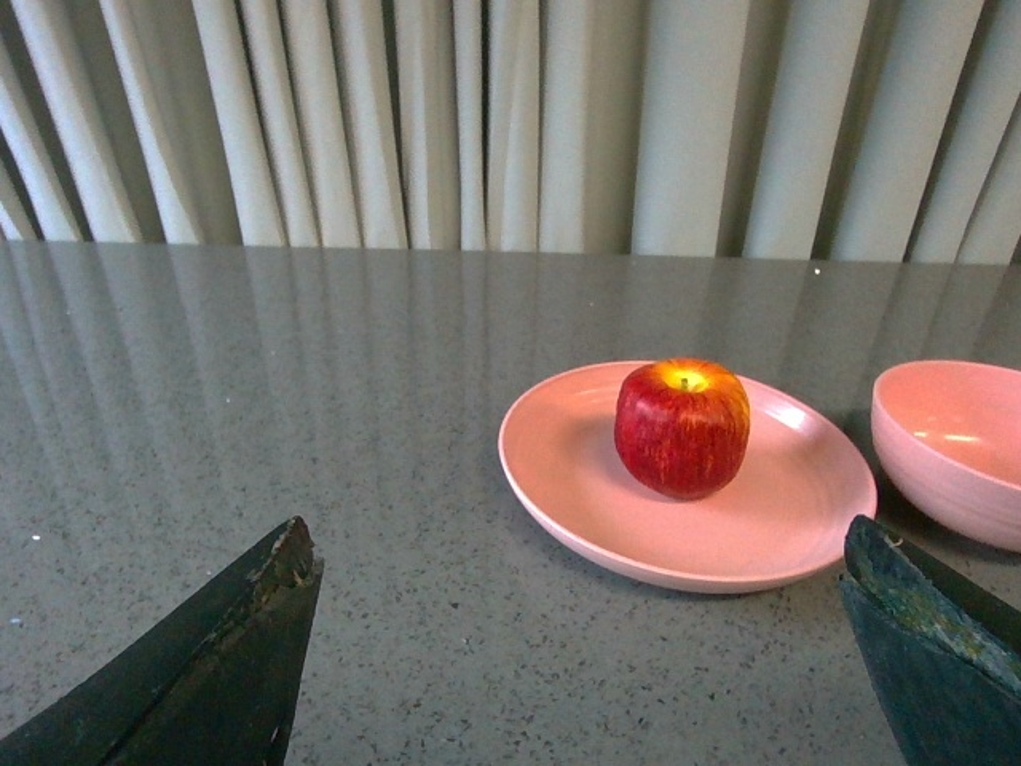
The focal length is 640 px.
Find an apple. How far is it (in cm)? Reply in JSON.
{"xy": [685, 425], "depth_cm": 30.1}
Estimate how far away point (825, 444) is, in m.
0.355
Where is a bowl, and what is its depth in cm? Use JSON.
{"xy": [942, 481], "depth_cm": 28.9}
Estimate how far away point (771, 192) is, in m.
0.702
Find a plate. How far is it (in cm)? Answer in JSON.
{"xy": [559, 497], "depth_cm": 33.7}
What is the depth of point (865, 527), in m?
0.094
